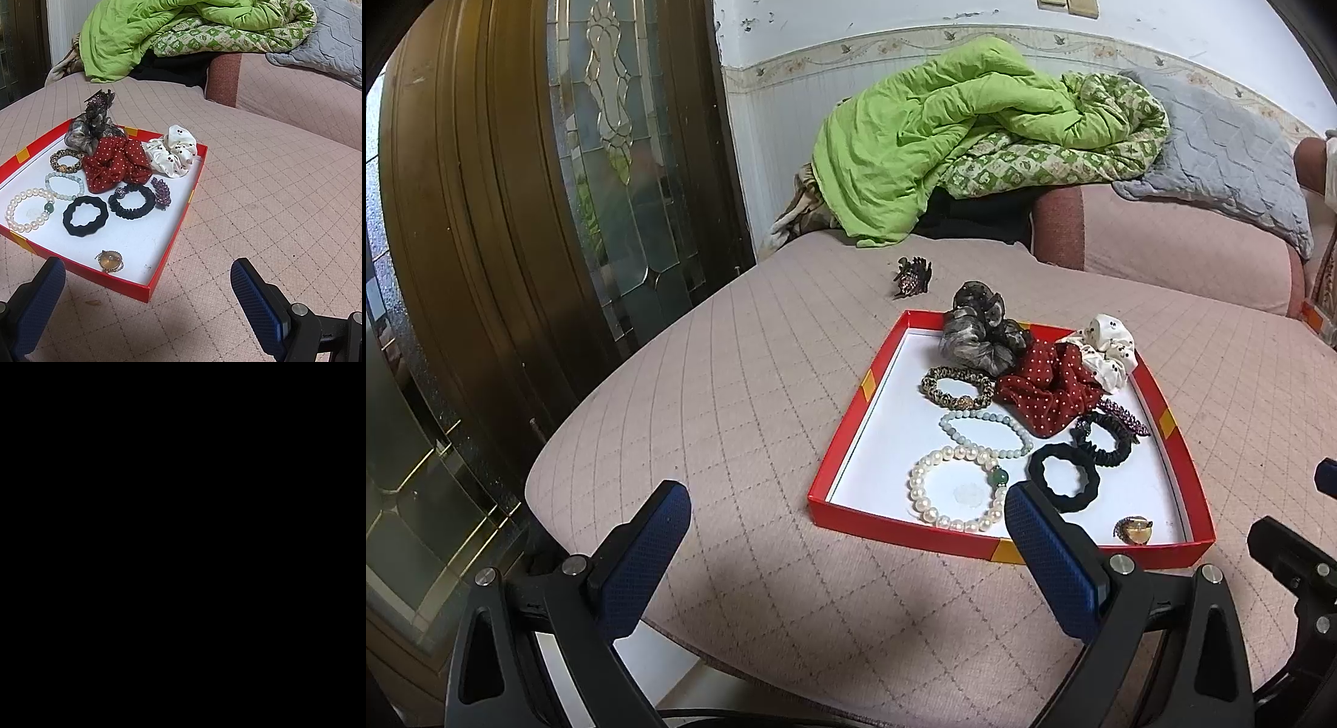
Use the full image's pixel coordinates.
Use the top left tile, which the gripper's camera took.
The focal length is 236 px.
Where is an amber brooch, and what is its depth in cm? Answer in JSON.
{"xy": [110, 261], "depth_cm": 22.0}
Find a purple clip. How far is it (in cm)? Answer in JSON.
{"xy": [161, 191], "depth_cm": 30.0}
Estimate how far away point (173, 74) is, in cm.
71.0
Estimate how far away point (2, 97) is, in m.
0.892
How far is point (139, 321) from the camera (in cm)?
18.7
